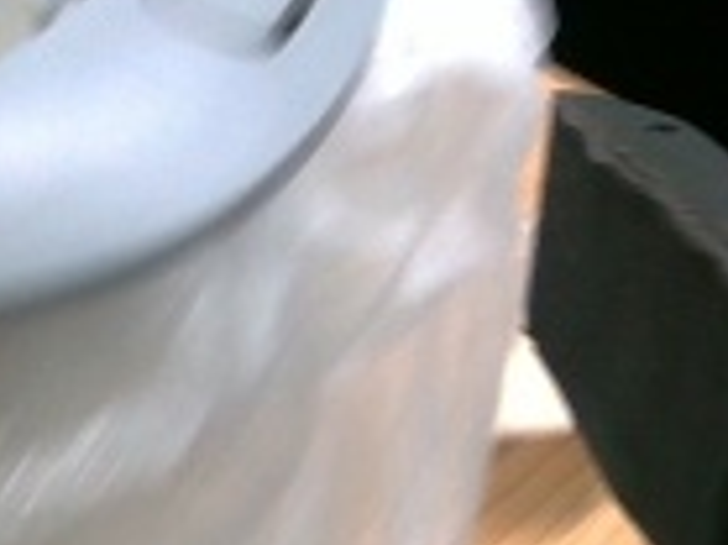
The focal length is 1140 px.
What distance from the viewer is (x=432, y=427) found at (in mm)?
202

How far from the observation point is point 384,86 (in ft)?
0.547

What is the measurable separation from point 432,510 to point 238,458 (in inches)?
2.44

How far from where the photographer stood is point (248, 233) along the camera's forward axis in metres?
0.138

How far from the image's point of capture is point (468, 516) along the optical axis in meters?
0.211

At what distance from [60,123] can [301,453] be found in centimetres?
6.2

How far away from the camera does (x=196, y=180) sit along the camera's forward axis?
131 mm

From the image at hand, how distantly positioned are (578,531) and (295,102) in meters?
0.320

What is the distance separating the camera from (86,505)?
0.129 m

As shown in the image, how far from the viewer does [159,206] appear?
0.126 m

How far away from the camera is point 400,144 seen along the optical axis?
168mm

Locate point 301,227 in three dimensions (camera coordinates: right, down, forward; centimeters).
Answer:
(-0.9, -0.6, 14.8)

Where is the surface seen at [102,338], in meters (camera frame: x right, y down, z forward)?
(-0.030, 0.007, 0.126)

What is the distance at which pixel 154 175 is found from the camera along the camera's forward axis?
0.128 meters

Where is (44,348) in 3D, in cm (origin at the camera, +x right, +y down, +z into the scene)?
(-3.5, 0.8, 12.2)

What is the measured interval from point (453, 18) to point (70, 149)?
0.263ft

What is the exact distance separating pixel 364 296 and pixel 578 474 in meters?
0.306
